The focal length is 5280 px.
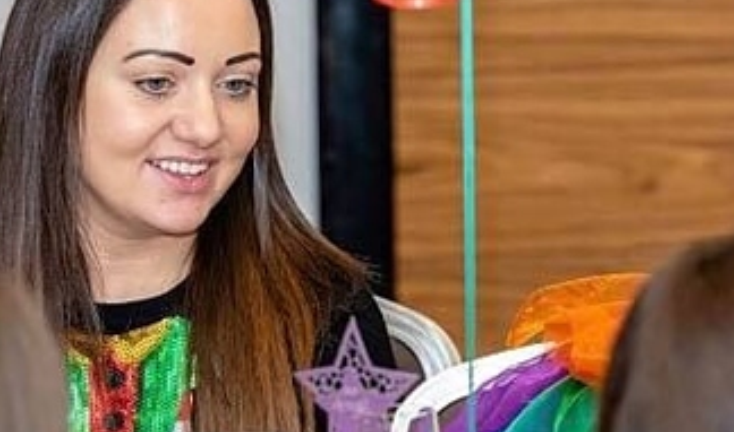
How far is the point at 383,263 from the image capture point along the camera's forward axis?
23.0ft

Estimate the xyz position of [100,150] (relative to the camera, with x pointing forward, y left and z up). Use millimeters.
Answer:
(4799, 242, 60)

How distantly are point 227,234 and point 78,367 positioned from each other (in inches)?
10.9

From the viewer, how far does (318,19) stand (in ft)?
22.7

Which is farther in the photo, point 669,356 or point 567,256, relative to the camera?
point 567,256

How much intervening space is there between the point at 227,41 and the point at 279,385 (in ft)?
1.07

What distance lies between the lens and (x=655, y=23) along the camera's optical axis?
691cm

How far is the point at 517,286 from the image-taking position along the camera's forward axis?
6.99 meters

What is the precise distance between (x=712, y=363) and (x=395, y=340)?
6.75 ft

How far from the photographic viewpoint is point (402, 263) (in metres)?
6.99

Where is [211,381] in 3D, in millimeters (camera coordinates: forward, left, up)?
(4711, 138, -147)

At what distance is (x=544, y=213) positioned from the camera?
6.96 m

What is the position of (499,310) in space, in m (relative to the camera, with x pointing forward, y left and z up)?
(7.00, -0.18, -0.13)

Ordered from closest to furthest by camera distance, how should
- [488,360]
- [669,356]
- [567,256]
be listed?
[669,356] → [488,360] → [567,256]

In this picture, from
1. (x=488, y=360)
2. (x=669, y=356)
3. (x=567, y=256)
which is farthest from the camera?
(x=567, y=256)

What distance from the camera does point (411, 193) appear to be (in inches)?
274

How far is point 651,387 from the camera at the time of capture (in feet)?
10.00

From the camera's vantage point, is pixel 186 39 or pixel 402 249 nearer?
pixel 186 39

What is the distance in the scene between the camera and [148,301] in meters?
4.85

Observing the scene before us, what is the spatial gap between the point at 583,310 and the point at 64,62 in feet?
1.90

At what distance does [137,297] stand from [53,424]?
6.22 feet

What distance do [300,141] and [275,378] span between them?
228 centimetres
